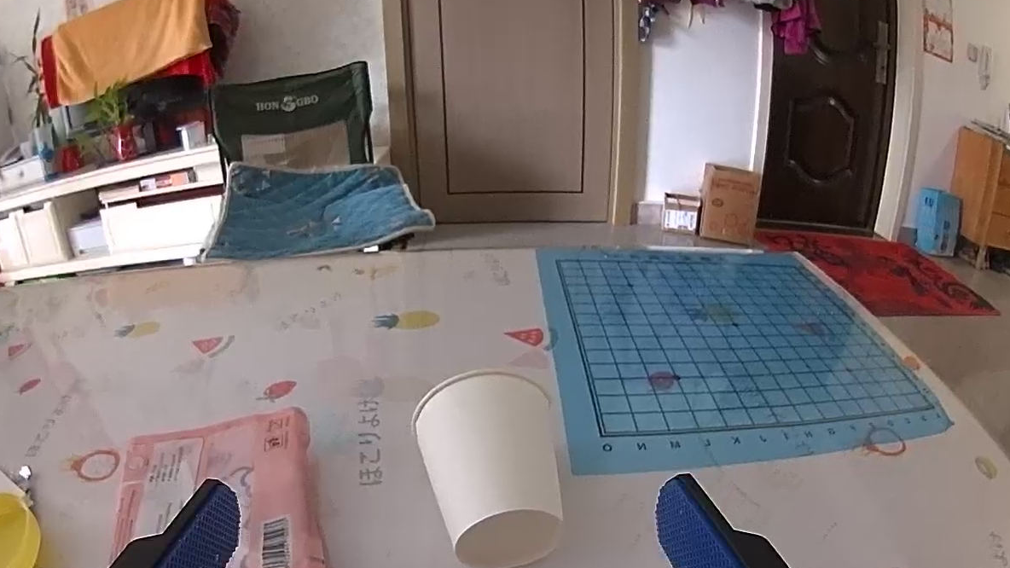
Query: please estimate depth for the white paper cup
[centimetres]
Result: Roughly 23 cm from the viewpoint.
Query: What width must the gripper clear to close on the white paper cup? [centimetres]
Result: It measures about 6 cm.
